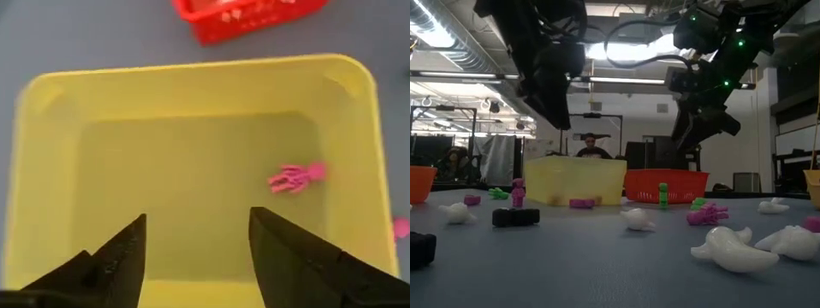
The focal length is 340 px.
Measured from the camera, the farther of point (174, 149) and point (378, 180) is point (174, 149).
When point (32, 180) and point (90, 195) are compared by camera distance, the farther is point (90, 195).
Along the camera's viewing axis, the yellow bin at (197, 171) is 23.3 cm out.
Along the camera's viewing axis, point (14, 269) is 15.9 cm out.
